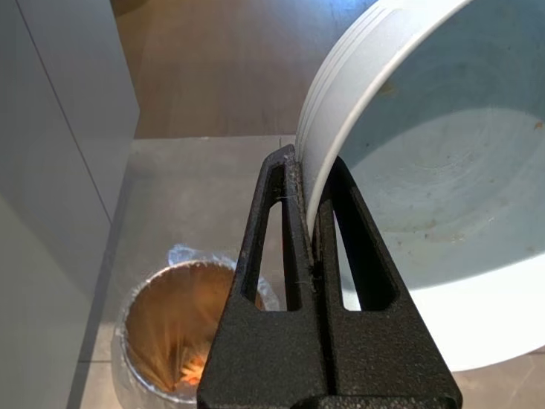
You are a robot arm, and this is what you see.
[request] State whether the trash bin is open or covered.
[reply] Open
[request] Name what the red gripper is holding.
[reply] The gripper is black, and it holds a white dish.
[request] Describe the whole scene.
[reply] A black two-fingered gripper grips the rim of a round, white dish that is tilted on its side and has a few crumbs or specks on its inner surface. Below it, a lined trash bin with some orange scraps inside stands on a grey tiled floor. A plain grey cabinet or wall panel runs along the left, and a brown floor area is visible at the top.
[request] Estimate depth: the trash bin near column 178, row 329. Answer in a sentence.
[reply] The camera depth at the trash bin near column 178, row 329 is 75.3 cm.
